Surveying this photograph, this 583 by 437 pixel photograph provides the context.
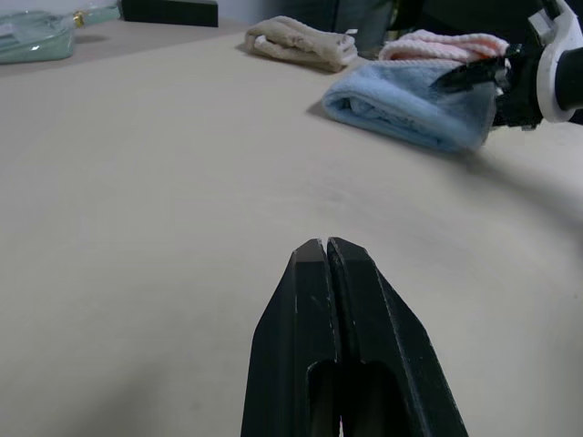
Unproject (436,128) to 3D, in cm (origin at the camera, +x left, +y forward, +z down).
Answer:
(-14.1, 34.8, -8.8)

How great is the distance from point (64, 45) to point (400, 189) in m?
0.436

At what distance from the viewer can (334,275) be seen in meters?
0.077

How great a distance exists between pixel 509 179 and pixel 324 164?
0.181 m

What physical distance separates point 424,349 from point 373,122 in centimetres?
34.6

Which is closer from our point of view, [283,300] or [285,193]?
[283,300]

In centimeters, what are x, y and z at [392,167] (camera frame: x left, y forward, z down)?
(-9.1, 32.5, -4.8)

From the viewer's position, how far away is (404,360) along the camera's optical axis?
0.194ft

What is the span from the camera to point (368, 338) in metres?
0.061

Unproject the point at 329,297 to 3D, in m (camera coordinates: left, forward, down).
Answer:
(-0.007, 0.068, 0.015)

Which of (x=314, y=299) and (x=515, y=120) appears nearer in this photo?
(x=314, y=299)

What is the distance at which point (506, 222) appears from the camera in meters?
0.279

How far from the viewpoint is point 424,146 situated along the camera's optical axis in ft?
1.219

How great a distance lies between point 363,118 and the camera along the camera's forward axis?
382 millimetres

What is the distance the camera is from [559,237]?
0.273 m

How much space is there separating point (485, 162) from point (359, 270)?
0.344 m

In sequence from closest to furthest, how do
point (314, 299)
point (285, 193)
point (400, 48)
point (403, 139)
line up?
point (314, 299) < point (285, 193) < point (403, 139) < point (400, 48)

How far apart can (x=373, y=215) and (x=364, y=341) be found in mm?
205

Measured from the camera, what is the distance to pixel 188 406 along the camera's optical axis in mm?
140

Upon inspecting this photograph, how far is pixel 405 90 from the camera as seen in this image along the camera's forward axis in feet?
1.258

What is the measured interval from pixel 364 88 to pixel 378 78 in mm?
53

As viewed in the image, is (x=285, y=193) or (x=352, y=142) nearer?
(x=285, y=193)

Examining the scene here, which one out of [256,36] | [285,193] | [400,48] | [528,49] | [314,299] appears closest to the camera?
[314,299]
